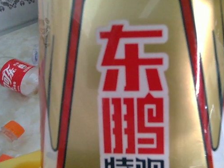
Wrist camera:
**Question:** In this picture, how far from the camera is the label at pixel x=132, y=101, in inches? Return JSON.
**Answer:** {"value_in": 2.1}

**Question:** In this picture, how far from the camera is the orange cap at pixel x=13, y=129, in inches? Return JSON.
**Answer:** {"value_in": 11.1}

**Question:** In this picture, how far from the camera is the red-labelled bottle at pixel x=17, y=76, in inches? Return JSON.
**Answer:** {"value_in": 12.9}

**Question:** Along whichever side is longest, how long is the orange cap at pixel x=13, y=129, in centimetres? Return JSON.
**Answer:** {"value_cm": 3.0}

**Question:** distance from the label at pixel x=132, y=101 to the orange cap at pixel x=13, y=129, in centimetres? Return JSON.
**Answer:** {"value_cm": 30.7}

